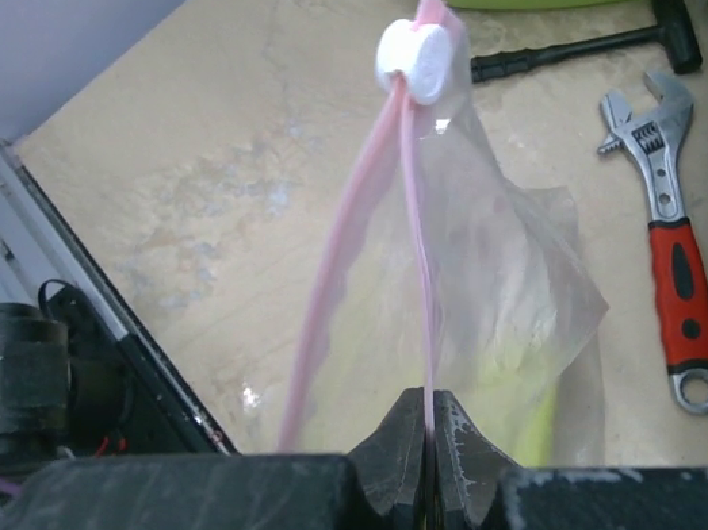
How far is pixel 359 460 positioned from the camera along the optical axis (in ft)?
0.295

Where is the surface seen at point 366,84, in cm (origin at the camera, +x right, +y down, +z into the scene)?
(1.2, -15.6, 50.9)

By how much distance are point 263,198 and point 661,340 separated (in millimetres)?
331

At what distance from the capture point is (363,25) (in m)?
0.526

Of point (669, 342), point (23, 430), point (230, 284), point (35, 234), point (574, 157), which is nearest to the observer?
point (23, 430)

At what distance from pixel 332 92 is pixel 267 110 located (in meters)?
0.060

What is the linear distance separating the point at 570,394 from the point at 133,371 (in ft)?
1.094

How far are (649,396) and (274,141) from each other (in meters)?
0.362

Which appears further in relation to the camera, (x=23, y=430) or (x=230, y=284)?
(x=230, y=284)

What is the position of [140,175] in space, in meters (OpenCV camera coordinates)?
(-0.186, -0.080, 0.547)

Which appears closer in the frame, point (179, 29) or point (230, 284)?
point (230, 284)

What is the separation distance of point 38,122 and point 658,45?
588 millimetres

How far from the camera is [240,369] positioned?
0.472 metres

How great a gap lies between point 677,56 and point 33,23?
0.550 meters

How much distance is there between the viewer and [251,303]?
0.484 metres

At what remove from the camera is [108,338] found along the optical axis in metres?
0.501

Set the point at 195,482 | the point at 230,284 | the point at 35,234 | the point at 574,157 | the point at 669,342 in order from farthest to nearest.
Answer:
1. the point at 35,234
2. the point at 230,284
3. the point at 574,157
4. the point at 669,342
5. the point at 195,482

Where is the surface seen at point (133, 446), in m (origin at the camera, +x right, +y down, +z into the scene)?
(-0.162, 0.136, 0.467)

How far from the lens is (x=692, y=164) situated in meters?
0.410

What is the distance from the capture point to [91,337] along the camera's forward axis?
0.505 m

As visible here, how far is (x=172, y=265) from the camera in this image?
1.684 feet

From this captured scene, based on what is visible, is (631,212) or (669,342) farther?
(631,212)

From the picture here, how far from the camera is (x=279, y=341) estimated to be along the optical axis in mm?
469
